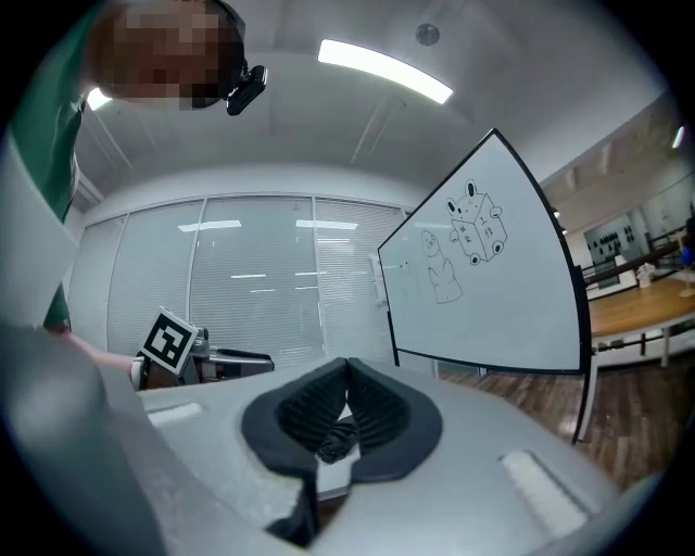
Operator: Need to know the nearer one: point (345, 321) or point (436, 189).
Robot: point (436, 189)
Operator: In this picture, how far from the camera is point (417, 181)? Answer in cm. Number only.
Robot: 231
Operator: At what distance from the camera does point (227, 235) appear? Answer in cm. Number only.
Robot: 125
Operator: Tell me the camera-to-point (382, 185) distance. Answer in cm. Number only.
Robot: 202
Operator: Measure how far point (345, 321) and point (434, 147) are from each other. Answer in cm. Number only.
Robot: 295
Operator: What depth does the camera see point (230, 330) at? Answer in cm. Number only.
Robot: 107
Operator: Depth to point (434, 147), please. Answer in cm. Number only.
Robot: 206
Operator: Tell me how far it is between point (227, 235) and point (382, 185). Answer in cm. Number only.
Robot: 193
